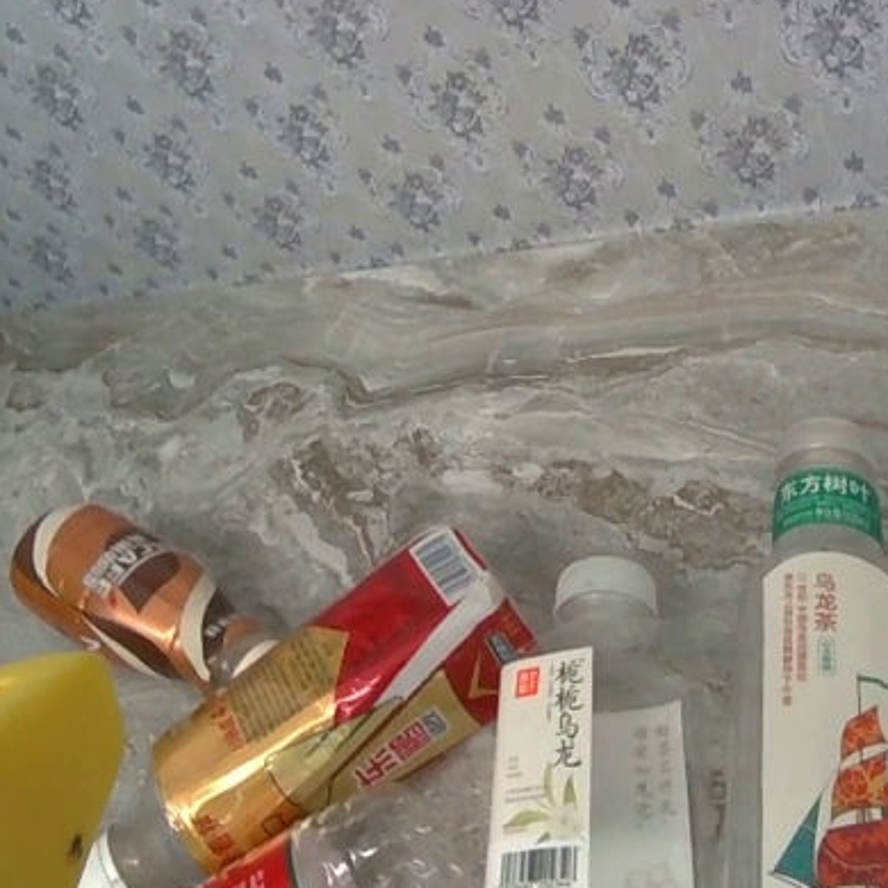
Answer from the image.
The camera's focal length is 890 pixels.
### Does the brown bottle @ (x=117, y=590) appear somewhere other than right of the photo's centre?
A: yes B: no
A

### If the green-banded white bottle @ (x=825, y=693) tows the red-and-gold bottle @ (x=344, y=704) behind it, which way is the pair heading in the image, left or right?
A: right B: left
A

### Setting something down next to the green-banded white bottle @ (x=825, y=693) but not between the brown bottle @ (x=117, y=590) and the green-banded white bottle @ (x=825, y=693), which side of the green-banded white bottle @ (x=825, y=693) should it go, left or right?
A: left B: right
B

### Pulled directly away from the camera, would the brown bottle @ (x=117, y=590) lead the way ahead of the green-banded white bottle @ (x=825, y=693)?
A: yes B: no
A

